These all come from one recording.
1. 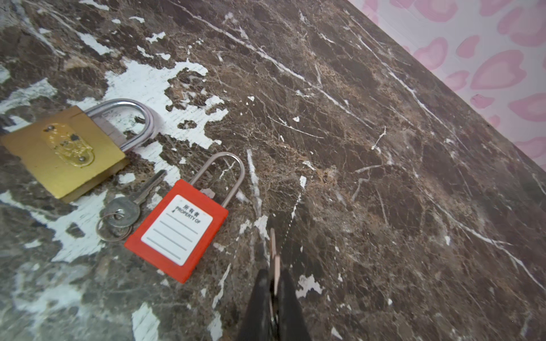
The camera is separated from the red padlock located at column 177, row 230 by 11.3 cm.
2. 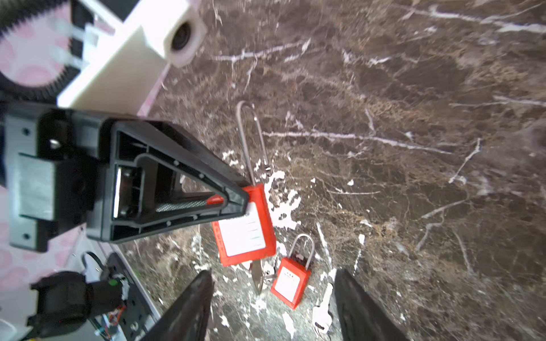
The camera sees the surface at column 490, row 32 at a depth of 22.9 cm.
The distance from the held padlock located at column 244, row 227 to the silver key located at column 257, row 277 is 19.7 cm.
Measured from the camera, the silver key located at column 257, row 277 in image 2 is 28.8 cm away.
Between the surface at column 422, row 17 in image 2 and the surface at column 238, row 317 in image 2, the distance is 49.2 cm.
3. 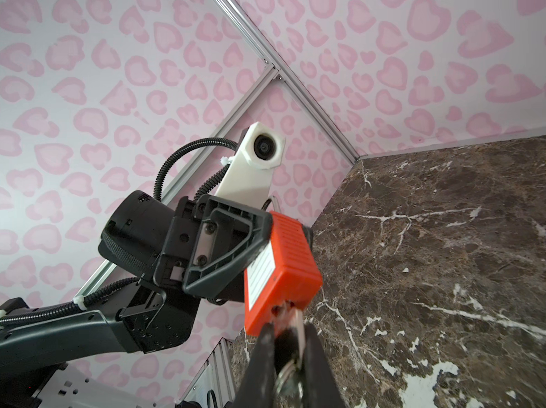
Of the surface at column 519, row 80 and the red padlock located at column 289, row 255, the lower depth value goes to the red padlock located at column 289, row 255.
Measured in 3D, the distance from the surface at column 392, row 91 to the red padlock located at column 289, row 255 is 58.2 cm.
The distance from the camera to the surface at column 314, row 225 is 73.7 cm.
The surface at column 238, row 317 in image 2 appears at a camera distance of 29.4 cm.
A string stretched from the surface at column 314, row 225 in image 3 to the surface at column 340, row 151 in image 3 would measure 28.8 cm.
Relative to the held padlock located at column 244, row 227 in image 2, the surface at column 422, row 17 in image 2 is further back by 14.1 cm.
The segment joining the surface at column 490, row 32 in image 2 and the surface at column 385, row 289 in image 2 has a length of 31.2 cm.
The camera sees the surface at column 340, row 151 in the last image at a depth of 83.5 cm.
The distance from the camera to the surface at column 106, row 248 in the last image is 23.8 cm.
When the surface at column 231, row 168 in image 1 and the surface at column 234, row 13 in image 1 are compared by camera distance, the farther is the surface at column 234, row 13 in image 1.
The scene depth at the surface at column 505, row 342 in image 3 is 24.9 cm.
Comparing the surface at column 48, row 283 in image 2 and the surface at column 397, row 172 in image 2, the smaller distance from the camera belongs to the surface at column 397, row 172 in image 2.
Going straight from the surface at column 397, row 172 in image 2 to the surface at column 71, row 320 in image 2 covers 55.4 cm.
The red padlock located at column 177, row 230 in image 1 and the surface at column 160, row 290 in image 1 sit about 3.7 cm from each other.
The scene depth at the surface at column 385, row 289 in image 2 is 21.9 cm.
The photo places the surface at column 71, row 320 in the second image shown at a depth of 32.0 cm.
